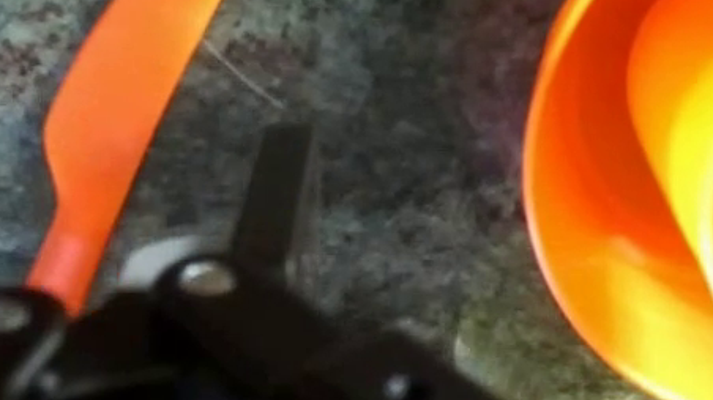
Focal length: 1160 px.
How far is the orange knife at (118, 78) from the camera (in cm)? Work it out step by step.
True size ≈ 2.2 cm
Edge pixels: (75, 58), (168, 102)
Size in the image = √((168 − 75)² + (102 − 58)²) = 103 px
Depth = focal length × true size / size in the image = 1160 × 2.2 / 103 = 24.8 cm
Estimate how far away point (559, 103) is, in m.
0.247
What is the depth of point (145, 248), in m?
0.265
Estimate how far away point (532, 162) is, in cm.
21.8
